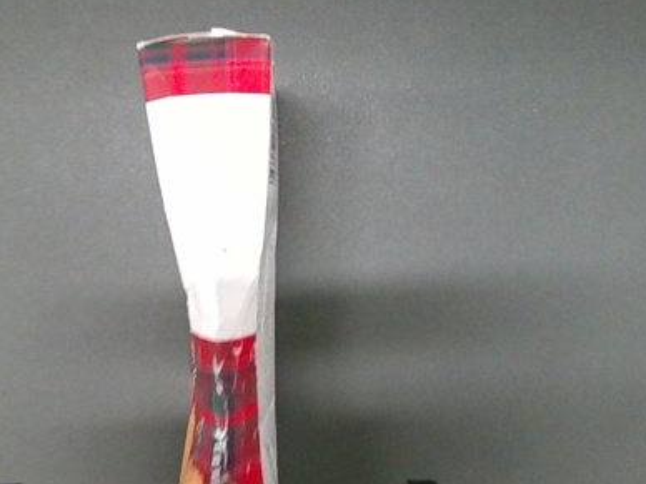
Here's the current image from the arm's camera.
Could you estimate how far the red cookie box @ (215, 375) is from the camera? Relative to the camera, the red cookie box @ (215, 375) sits at a depth of 197 millimetres.
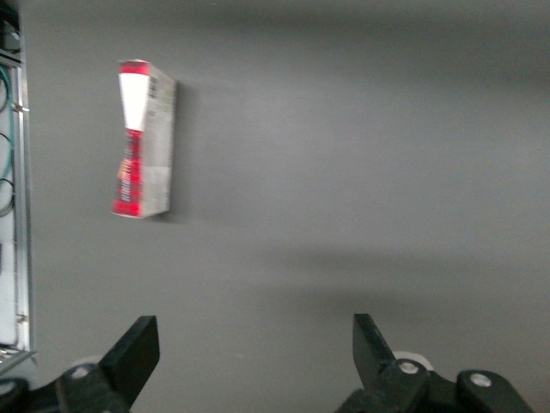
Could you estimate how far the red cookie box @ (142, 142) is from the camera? Relative to the camera, the red cookie box @ (142, 142) sits at a depth of 454 millimetres.
